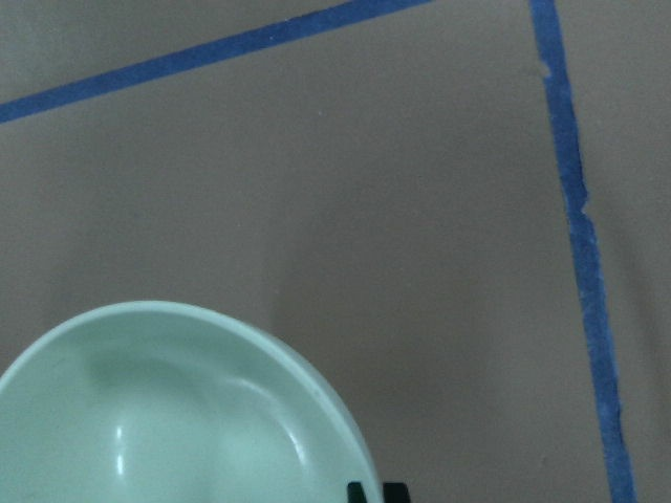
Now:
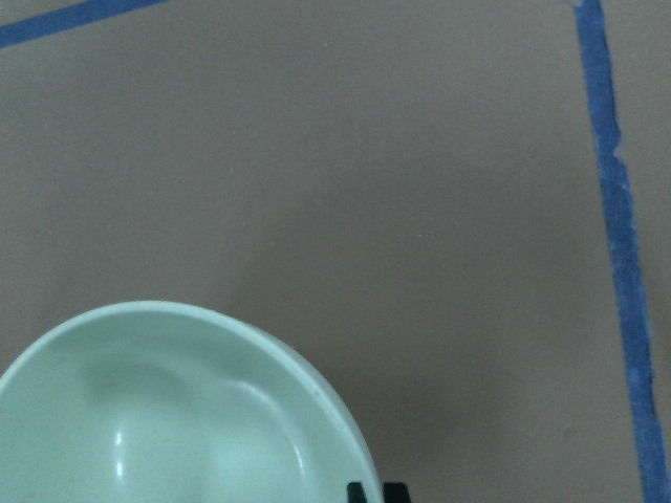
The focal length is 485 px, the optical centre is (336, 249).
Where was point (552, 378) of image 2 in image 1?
[530, 412]
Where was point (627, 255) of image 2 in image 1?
[596, 302]
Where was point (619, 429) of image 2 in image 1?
[591, 456]
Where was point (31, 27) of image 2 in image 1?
[55, 97]
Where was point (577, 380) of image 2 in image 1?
[553, 414]
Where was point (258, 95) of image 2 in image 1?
[261, 159]
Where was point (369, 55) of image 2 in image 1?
[360, 122]
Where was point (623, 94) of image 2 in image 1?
[589, 158]
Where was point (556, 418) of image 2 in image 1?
[534, 447]
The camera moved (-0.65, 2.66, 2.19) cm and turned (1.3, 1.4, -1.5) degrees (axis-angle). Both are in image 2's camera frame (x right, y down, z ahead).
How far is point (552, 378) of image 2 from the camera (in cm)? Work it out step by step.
Same point in image 1: (530, 412)
Lens distortion: small
Without the rotation = (530, 412) rotated by (-1.3, -1.4, 1.5) degrees = (513, 428)
Disparity in y = 428 - 378 = 50 px
Pixels from centre = 428 - 249 = 179 px
Depth = (focal length × move down - pixels from centre × move ahead) / disparity = (485 × 2.66 - 179 × 2.19) / 50 = (1290.1 - 392.01) / 50 = 898.09 / 50 = 18.0 cm
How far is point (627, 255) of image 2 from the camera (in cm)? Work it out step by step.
Same point in image 1: (596, 302)
Lens distortion: small
Without the rotation = (596, 302) rotated by (-1.3, -1.4, 1.5) degrees = (580, 319)
Disparity in y = 319 - 255 = 64 px
Pixels from centre = 319 - 249 = 70 px
Depth = (focal length × move down - pixels from centre × move ahead) / disparity = (485 × 2.66 - 70 × 2.19) / 64 = (1290.1 - 153.3) / 64 = 1136.8 / 64 = 17.8 cm
